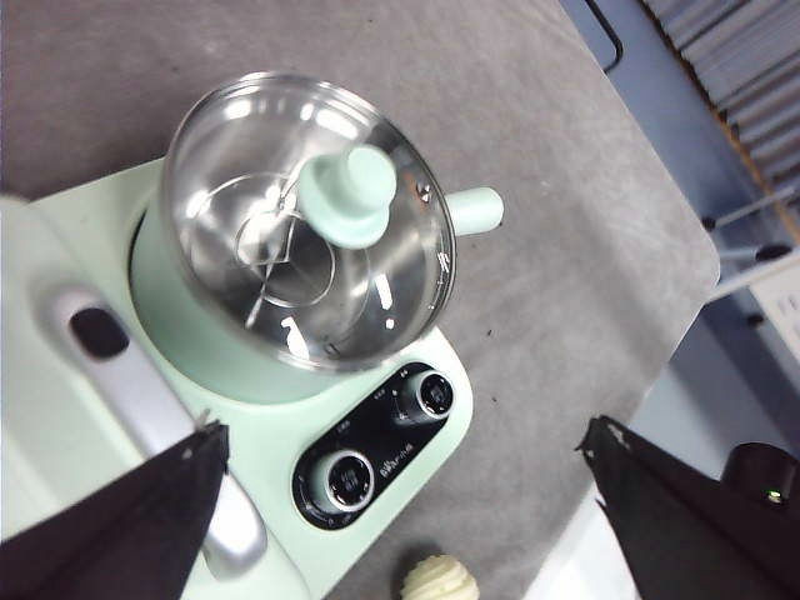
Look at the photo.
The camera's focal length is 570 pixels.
would 30 cm of forward travel leave the gripper short of the ridged round bun
[A] Yes
[B] No
Answer: B
How far do I need to slide sideways to line up with the ridged round bun (cm)?
Answer: 2.0 cm to the right
Would you say the end effector should go up or down, in its camera view, to point directly at the ridged round bun?
[A] down
[B] up
Answer: A
